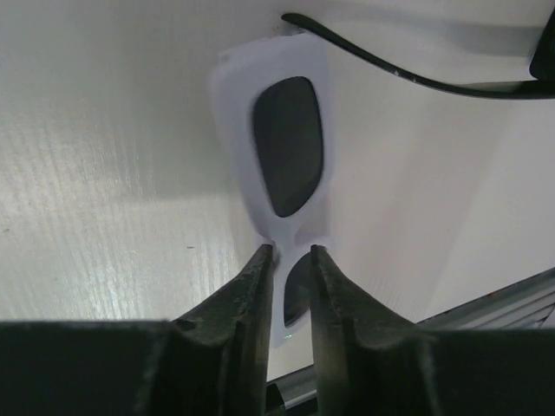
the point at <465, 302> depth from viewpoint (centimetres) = 33.3
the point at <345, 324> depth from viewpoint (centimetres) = 7.1
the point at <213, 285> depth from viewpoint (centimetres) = 18.7
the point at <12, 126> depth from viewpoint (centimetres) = 11.4
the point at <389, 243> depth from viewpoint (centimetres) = 22.9
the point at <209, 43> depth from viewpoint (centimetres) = 12.3
